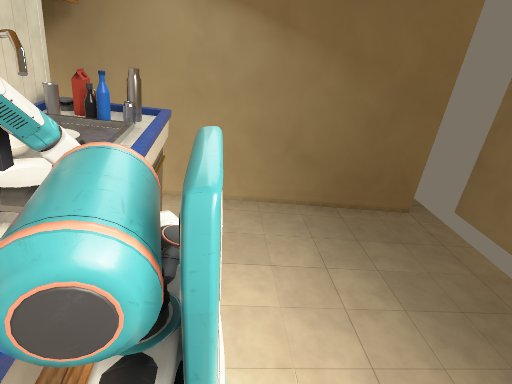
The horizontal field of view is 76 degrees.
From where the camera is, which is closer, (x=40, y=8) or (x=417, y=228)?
(x=40, y=8)

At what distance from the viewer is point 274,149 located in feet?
9.871

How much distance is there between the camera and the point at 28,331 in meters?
0.225

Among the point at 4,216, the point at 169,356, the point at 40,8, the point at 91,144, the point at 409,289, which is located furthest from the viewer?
the point at 409,289

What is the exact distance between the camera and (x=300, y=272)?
2.283 metres

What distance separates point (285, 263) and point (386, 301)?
0.699m

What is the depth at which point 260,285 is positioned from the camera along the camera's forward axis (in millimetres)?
2105

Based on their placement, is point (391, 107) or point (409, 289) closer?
point (409, 289)

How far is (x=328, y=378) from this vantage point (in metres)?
1.566

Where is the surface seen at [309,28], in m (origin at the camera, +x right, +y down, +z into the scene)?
(0.424, -1.296, 2.613)

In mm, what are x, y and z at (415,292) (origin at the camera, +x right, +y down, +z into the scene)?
(1088, 685, 2248)

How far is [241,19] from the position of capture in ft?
8.335

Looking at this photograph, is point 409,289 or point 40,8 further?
point 409,289

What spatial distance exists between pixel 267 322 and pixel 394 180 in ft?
6.931

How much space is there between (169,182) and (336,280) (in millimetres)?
1711

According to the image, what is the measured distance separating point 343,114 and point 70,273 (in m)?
2.954

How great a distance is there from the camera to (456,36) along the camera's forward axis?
274.6 cm

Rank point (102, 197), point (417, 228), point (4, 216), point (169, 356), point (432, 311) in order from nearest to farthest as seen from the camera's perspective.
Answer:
point (102, 197) < point (169, 356) < point (4, 216) < point (432, 311) < point (417, 228)

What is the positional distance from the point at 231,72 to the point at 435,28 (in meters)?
1.711

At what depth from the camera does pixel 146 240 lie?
27.3 centimetres

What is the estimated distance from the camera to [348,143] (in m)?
3.053

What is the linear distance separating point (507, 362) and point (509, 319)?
1.412ft

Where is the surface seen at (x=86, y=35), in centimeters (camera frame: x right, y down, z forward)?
(-127.8, -118.0, 248.6)
